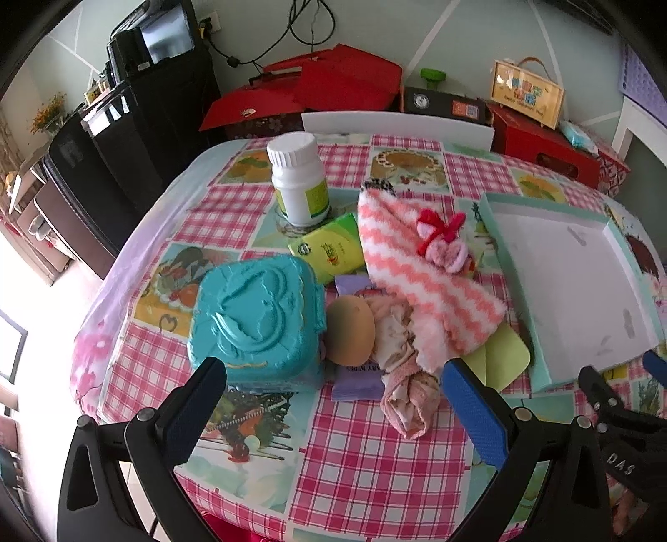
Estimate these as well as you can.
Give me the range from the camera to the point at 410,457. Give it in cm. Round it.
About 15cm from the camera.
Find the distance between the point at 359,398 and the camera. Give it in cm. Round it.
The depth is 18cm.
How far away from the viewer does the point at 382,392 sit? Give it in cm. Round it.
Roughly 18cm from the viewpoint.
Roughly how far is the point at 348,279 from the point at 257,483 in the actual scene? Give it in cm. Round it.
It's about 19cm.
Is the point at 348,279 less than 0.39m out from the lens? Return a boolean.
True
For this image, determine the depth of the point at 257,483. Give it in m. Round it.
It's 0.15m away.
